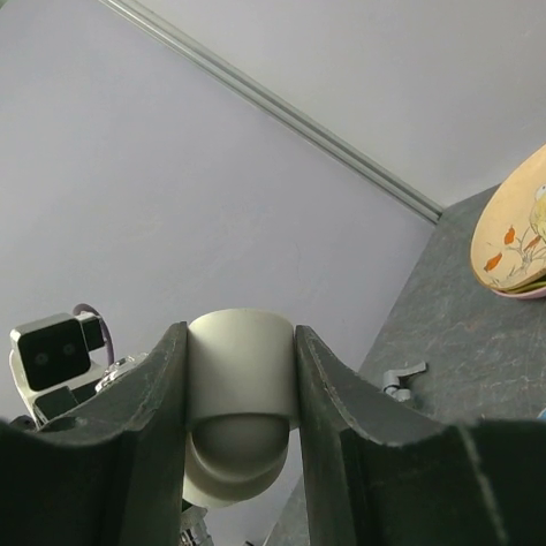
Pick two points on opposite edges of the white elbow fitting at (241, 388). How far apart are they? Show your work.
Real span ≈ 5.4 cm
Edge pixels: (239, 501), (244, 309)
Span in pixels = √((244 - 239)² + (501 - 309)²) = 192 px
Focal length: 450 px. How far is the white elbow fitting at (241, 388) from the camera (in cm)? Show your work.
Depth = focal length · real span / span in pixels = 450 · 5.4 / 192 = 12.7 cm
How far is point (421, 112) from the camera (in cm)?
71.1
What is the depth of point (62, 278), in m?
0.80
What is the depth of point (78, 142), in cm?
83.2
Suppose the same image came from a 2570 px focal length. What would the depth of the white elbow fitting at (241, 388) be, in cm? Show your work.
Depth = focal length · real span / span in pixels = 2570 · 5.4 / 192 = 72.3 cm
